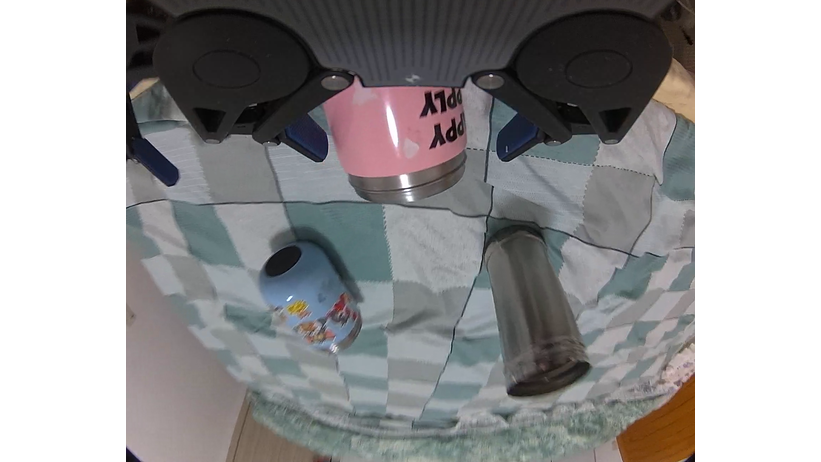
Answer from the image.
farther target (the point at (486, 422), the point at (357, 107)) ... The point at (486, 422)
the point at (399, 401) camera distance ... 21.9 inches
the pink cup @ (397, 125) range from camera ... 4.7 inches
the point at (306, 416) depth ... 26.6 inches
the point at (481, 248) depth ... 10.2 inches
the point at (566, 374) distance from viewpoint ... 5.3 inches
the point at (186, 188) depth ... 9.0 inches
